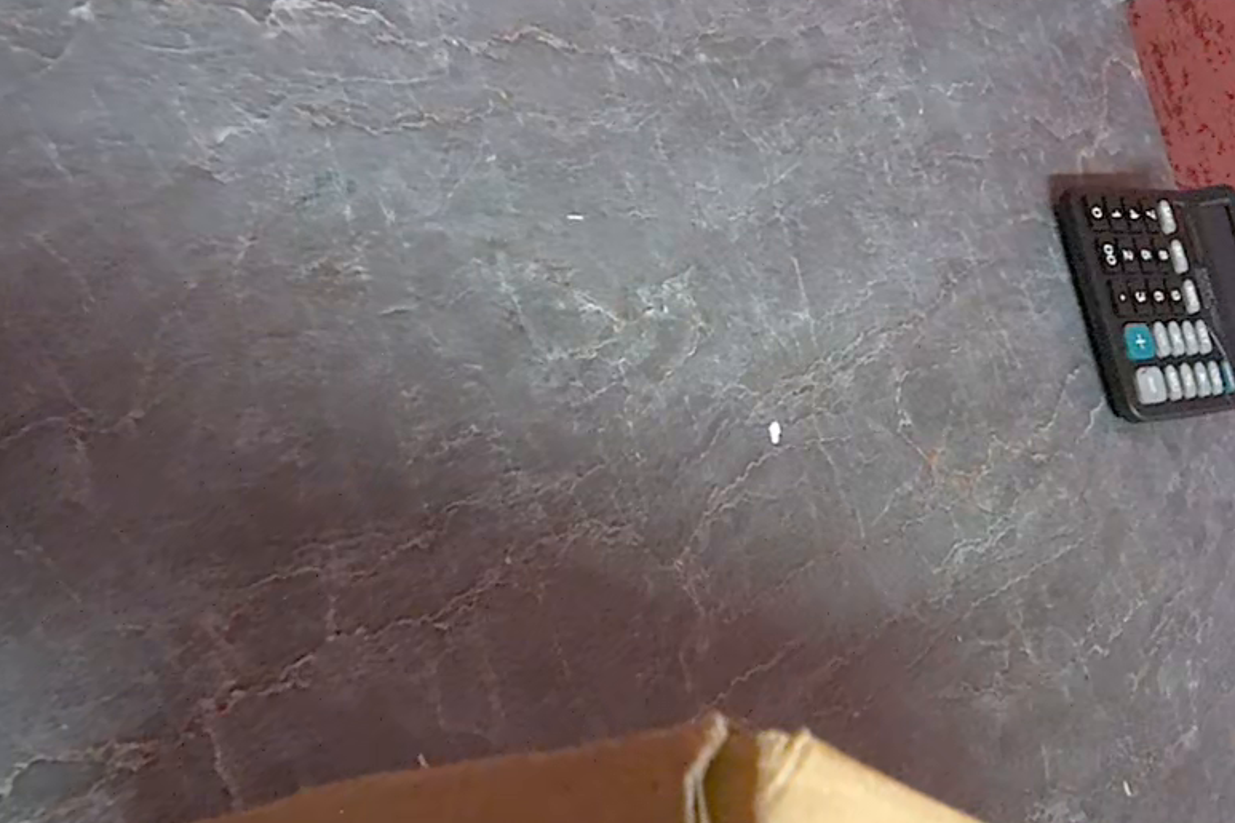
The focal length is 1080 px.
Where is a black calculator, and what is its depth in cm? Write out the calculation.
Position in the image: (1168, 266)
Edges: (1150, 191), (1206, 413)
Size in pixels = sqrt((1206 - 1150)^2 + (413 - 191)^2) = 229 px
Actual size: about 11.6 cm
Distance from the camera = focal length * actual size / size in pixels = 1080 * 11.6 / 229 = 54.7 cm
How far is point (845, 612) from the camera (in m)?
0.37
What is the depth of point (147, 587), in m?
0.23
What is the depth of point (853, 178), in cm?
44.6
